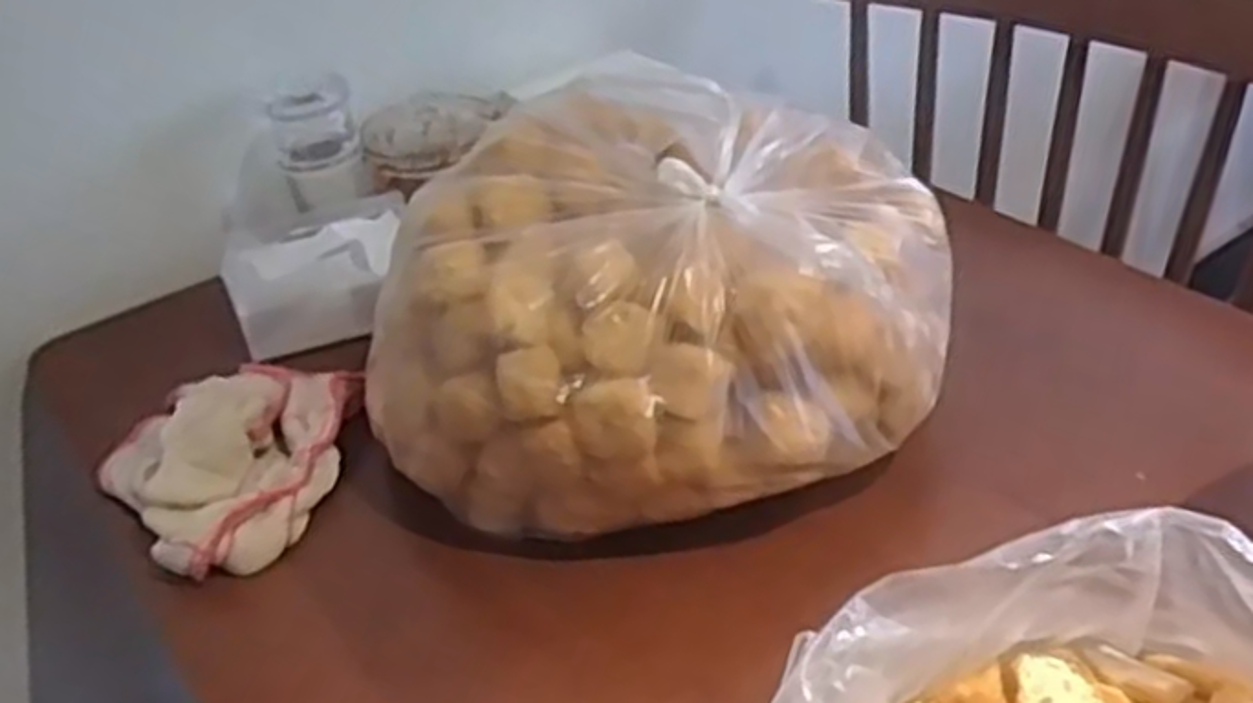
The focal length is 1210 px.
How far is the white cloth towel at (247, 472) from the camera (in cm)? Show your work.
Opposite edges: (98, 472), (339, 472)
True size: about 13.0 cm
Apparent size = 339 - 98 = 241 px
Depth = focal length * true size / apparent size = 1210 * 13.0 / 241 = 65.3 cm
